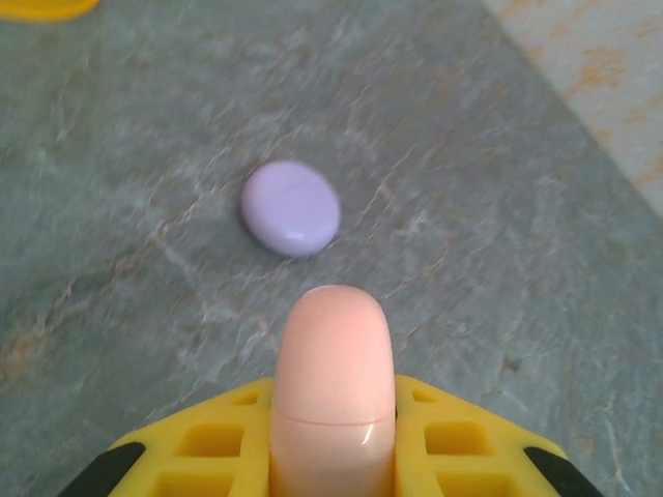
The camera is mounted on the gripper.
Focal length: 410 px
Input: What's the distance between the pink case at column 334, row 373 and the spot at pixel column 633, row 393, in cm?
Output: 31.7 cm
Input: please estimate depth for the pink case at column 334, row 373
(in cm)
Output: 6.2 cm
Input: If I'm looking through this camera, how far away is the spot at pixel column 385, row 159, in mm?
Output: 271 mm
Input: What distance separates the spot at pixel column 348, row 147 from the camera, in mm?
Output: 260 mm
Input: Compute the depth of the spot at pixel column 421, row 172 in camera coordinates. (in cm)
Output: 28.3 cm
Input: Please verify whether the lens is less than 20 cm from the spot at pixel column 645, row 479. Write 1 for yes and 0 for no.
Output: 0
